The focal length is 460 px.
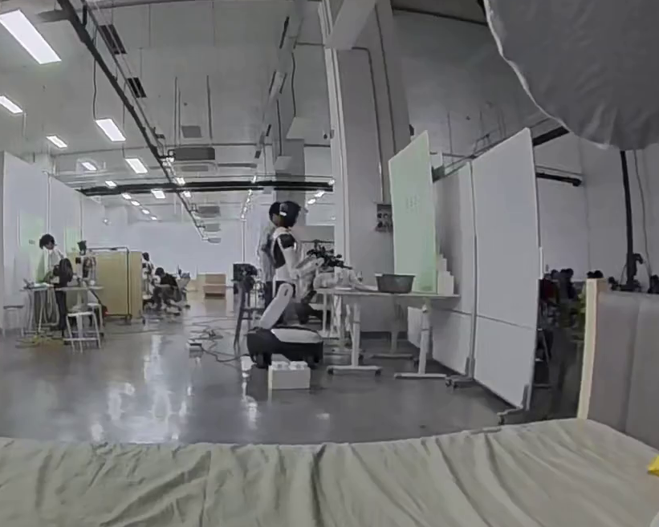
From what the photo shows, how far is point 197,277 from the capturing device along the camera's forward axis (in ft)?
22.580

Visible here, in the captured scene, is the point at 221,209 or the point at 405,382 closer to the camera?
the point at 405,382

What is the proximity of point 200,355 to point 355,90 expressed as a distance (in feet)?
13.695

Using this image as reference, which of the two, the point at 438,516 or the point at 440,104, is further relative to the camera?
the point at 440,104

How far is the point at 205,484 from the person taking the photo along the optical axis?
2.381 feet

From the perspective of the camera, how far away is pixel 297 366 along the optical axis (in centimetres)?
354.1

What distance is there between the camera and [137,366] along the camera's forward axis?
4.033m

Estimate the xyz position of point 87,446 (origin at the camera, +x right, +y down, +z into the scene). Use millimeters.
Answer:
(-507, 397, 829)

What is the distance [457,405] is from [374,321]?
2.523 metres

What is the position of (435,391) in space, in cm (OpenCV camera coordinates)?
(86.9, 95.7, 351.6)

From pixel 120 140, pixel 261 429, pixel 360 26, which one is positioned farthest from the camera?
pixel 120 140

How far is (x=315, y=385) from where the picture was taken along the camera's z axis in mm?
3611

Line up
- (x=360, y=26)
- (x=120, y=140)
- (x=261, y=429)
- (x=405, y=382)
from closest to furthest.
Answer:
(x=261, y=429) → (x=405, y=382) → (x=360, y=26) → (x=120, y=140)

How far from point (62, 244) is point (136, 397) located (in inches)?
187.07

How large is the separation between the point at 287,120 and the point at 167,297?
3.505 meters

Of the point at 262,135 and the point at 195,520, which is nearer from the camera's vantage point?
the point at 195,520

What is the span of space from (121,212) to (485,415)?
6.245m

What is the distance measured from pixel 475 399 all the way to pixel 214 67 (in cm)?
629.5

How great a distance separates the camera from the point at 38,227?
645.9cm

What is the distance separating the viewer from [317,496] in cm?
72.8

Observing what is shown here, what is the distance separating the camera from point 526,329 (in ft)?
9.324

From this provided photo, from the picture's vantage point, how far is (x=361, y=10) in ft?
13.933

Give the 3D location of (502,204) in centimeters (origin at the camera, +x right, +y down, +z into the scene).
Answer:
(124.3, -42.8, 319.8)
